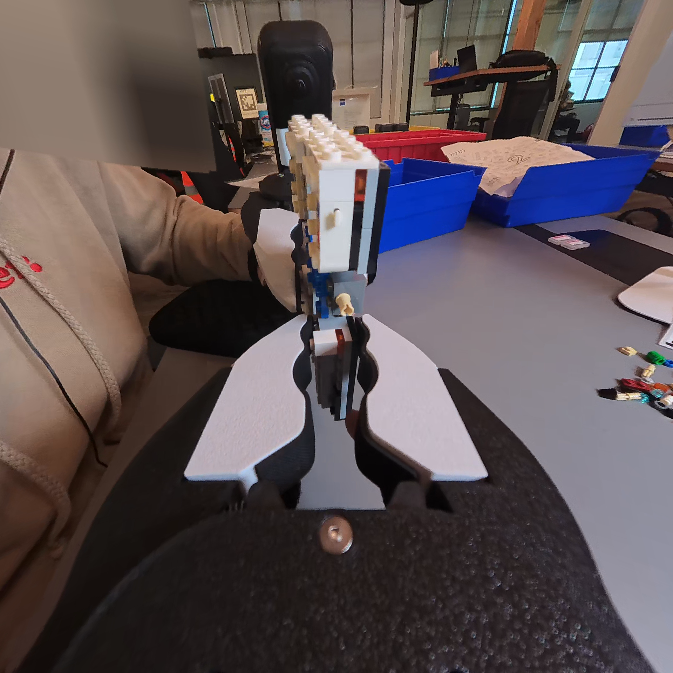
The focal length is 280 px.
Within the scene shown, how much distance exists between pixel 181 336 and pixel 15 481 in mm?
168

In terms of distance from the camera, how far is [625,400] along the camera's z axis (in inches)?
8.74

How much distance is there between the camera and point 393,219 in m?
0.44

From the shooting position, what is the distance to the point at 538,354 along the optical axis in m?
0.27

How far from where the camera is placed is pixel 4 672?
131 mm

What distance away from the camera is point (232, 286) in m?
0.37

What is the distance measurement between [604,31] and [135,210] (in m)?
6.96

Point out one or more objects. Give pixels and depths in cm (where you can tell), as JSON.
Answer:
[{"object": "grey table", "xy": [491, 327], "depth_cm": 30.3}, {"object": "big windows", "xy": [597, 69]}]

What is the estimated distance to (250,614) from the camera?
0.04 meters

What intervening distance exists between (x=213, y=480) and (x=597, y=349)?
1.132 ft

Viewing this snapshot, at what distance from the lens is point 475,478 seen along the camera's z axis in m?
0.06

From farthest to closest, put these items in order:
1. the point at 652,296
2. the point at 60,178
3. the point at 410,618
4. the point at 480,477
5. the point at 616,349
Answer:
the point at 652,296, the point at 616,349, the point at 60,178, the point at 480,477, the point at 410,618

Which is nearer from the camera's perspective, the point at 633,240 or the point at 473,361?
the point at 473,361

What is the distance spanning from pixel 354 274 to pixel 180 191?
3.59 meters

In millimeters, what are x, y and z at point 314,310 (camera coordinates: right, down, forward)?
(-10, -11, 125)

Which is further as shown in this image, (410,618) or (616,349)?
(616,349)

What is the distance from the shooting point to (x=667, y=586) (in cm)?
13.8

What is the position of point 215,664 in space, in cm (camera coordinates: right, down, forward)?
(-1.6, 4.3, 3.7)
